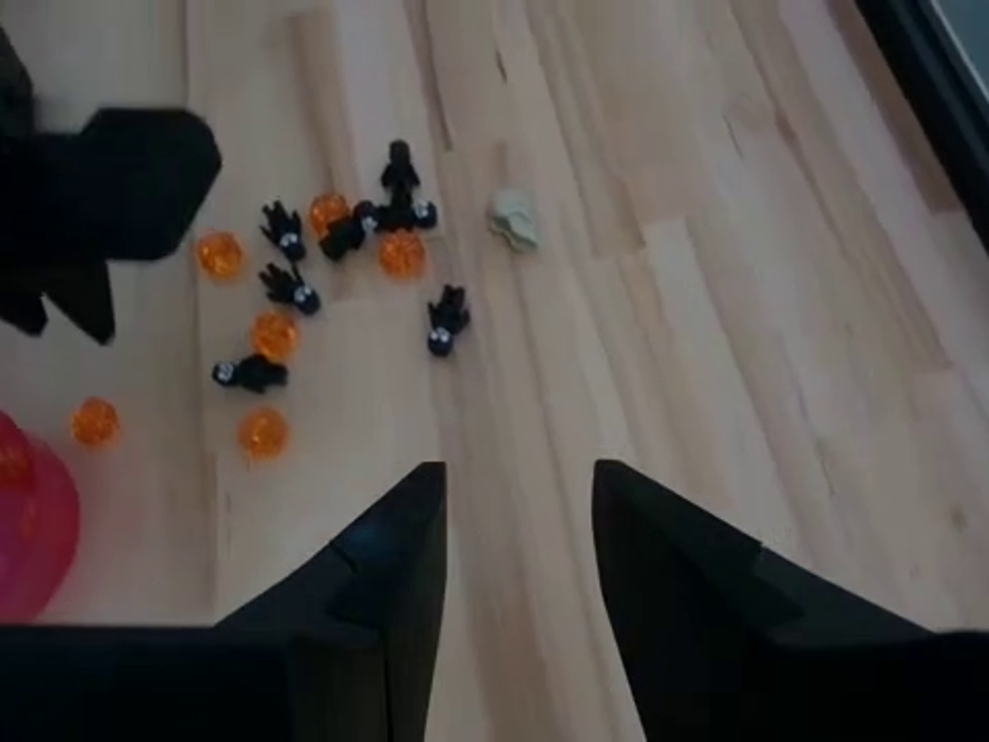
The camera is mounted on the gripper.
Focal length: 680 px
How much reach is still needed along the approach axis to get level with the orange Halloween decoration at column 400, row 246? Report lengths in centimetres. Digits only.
25.1

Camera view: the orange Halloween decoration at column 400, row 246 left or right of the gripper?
left

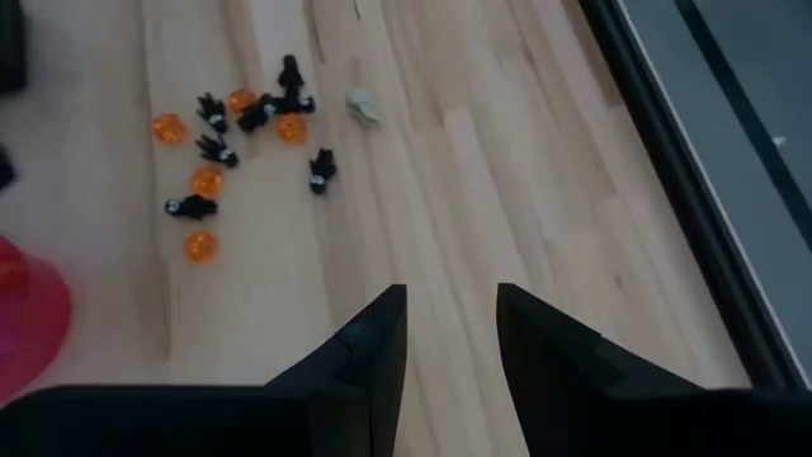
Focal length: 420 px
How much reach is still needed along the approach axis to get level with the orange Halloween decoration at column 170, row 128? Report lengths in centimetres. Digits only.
24.1

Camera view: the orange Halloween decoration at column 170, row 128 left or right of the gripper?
left

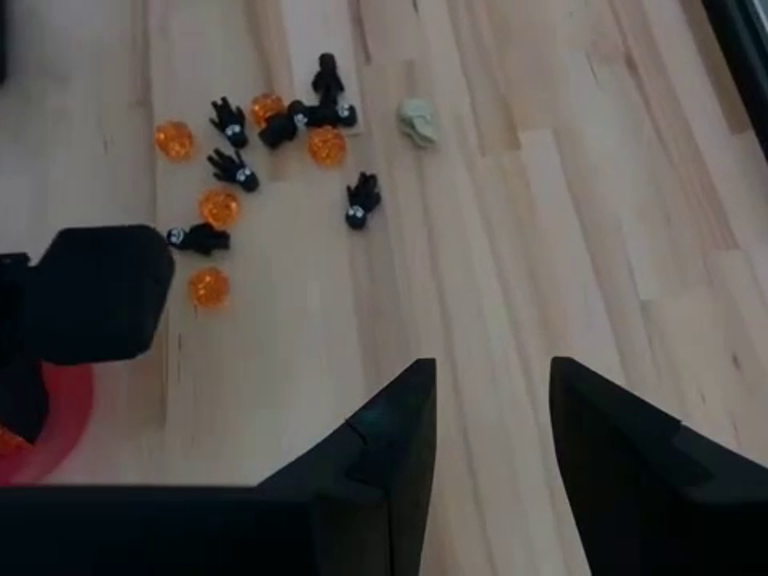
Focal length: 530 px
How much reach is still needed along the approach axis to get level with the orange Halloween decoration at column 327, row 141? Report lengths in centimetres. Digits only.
24.8

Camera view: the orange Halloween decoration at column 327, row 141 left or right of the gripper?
left

